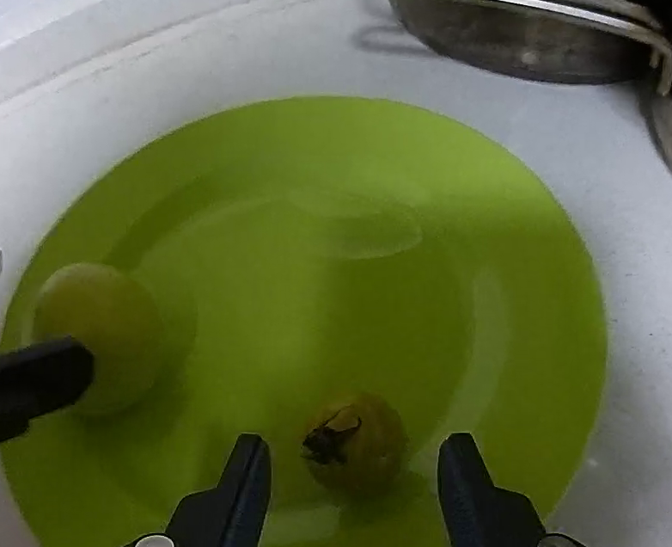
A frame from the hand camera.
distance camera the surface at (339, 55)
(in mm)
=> roughly 297 millimetres
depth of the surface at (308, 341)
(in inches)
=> roughly 7.1 inches
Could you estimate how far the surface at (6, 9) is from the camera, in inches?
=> roughly 11.7 inches
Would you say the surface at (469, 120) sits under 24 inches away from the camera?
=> yes
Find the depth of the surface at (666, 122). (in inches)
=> roughly 8.2 inches
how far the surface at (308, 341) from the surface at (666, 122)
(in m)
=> roughly 0.192 metres
